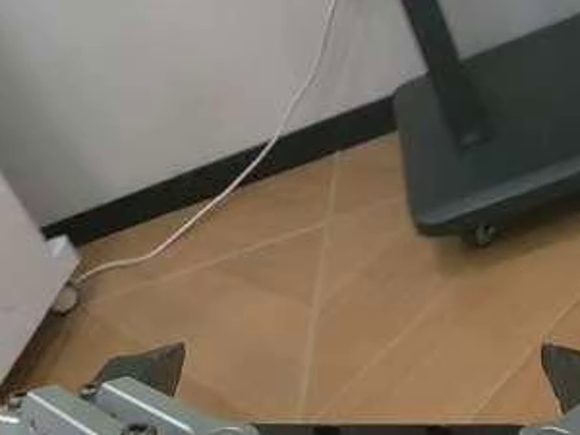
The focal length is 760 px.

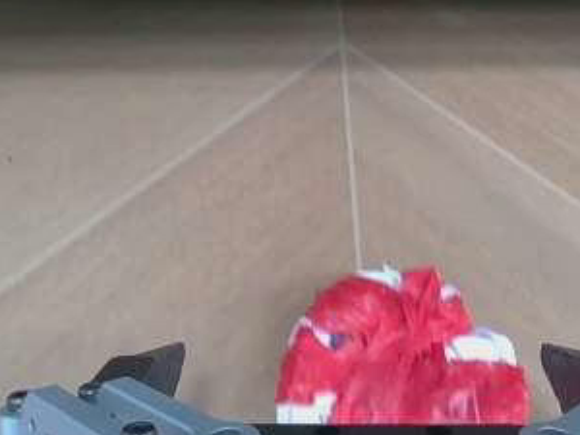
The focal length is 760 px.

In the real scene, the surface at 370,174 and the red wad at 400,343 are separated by 9.5 centimeters, point to point.
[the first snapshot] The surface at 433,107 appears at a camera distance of 99.4 centimeters.
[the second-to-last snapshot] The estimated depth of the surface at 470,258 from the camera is 82.9 centimeters.
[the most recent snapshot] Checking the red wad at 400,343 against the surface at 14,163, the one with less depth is the red wad at 400,343.
